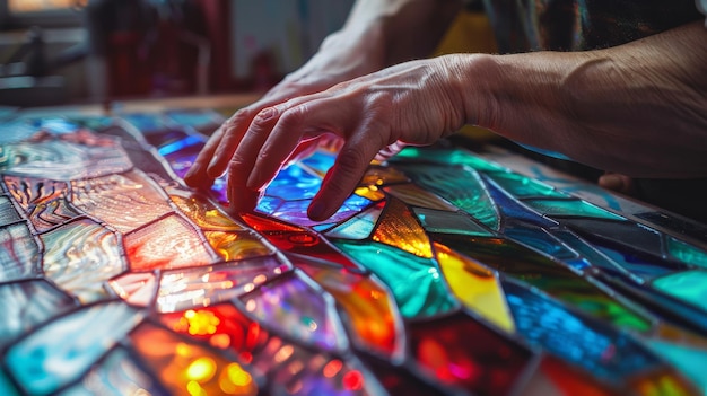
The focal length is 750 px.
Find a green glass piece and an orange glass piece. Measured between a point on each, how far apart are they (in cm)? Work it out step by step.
Green glass piece: at (547, 278), depth ≈ 41.7 cm
Orange glass piece: at (361, 307), depth ≈ 38.3 cm
Gap in the image plane ≈ 10.4 cm
Depth gap = 41.7 − 38.3 = 3.4 cm
Distance = √(gap in the image plane² + depth gap²) = √(10.4² + 3.4²) = 10.9 cm
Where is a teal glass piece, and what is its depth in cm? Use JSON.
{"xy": [404, 278], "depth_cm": 41.5}
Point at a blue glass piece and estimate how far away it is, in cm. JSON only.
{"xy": [577, 336], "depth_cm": 36.2}
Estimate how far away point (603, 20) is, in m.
0.56
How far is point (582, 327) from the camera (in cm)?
36.9
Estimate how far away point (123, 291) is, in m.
0.40
